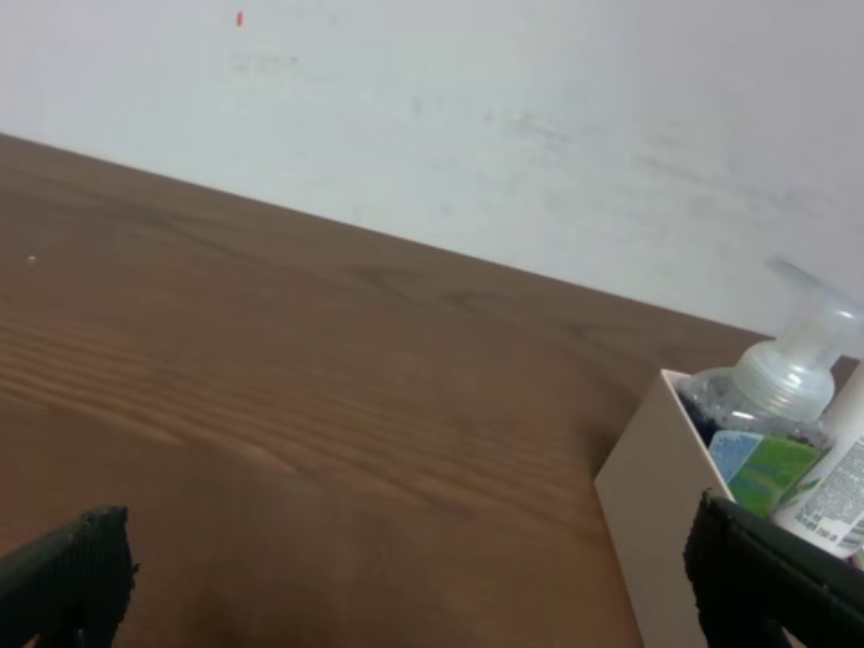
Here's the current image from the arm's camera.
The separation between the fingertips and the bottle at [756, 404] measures 257 millimeters.
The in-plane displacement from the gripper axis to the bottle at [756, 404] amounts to 175 millimeters to the right and 87 millimeters down.
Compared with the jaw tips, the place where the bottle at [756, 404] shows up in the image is higher.
